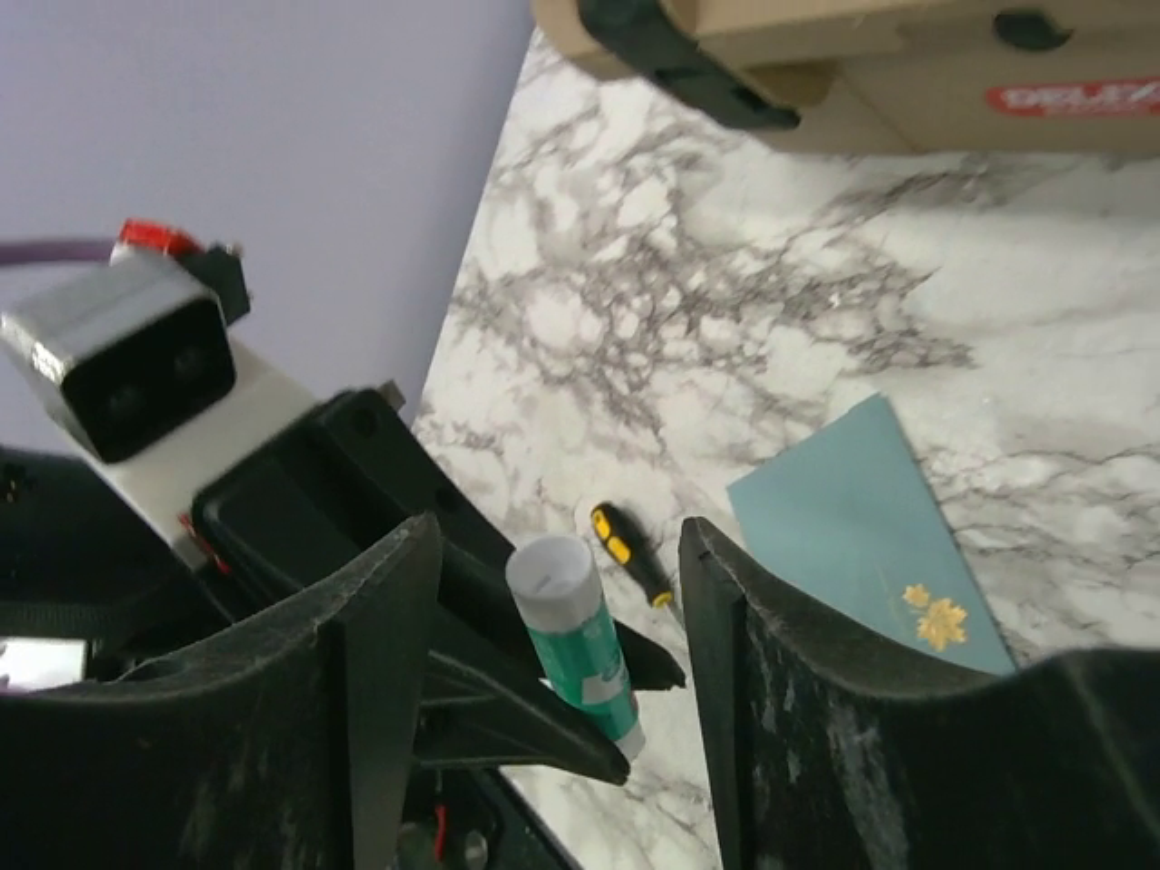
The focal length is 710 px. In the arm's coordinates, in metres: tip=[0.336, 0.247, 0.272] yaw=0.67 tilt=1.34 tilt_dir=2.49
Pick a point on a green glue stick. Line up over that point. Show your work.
Green glue stick: pixel (553, 580)
Going straight down, the gripper lands at: (1012, 617)
Offset right in the picture ~ -0.010 m
Offset up in the picture ~ -0.008 m (measured parallel to the ground, though from here the point appears above the landing spot)
Picture right, in the arm's axes = (cos(yaw), sin(yaw)) = (cos(0.67), sin(0.67)) = (0.784, 0.621)
Picture up, in the arm's axes = (-sin(yaw), cos(yaw)) = (-0.621, 0.784)
Move = offset right * picture right + offset up * picture up = -0.010 * (0.784, 0.621) + (-0.008) * (-0.621, 0.784) = (-0.003, -0.012) m
New position = tip + move = (0.336, 0.247) + (-0.003, -0.012) = (0.333, 0.235) m
Distance to move = sqrt((-0.003)**2 + (-0.012)**2) = 0.012 m
Lined up to begin with (within 0.02 m)? 0.012 < 0.02, so yes
